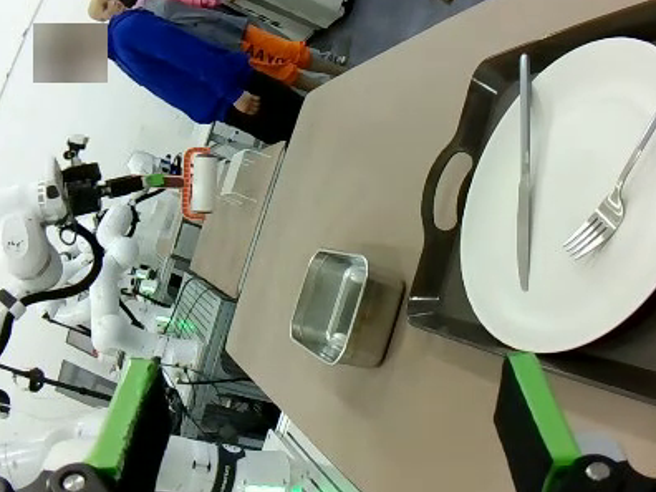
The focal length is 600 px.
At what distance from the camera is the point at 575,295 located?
0.411 metres

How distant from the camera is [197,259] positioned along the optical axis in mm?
2977

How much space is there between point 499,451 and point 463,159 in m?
0.322

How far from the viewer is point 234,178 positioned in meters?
2.466

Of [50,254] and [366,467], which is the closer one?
[366,467]

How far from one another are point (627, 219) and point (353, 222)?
0.499m

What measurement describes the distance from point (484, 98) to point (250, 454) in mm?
810

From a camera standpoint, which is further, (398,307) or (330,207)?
(330,207)

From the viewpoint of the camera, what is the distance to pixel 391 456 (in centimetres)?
58.7

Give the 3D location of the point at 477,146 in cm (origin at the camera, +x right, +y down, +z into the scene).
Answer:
(15.5, -10.2, 60.3)

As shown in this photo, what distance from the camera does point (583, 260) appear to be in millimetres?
418

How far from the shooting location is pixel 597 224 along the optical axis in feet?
1.353

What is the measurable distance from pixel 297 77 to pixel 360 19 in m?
0.863

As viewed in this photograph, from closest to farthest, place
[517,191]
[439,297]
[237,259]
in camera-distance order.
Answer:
[517,191] < [439,297] < [237,259]

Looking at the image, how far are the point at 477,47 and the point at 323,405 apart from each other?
487 mm

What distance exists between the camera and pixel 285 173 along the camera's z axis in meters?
1.254

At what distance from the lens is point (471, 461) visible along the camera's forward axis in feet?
1.568

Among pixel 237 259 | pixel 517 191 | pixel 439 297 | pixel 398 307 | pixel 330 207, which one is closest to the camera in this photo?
pixel 517 191

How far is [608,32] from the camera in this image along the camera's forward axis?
443 mm

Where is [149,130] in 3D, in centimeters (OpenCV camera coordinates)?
(-140.5, -89.9, 453.6)

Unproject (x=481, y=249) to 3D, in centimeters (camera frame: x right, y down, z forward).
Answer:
(13.6, 0.4, 52.5)

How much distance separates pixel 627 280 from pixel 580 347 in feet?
0.225
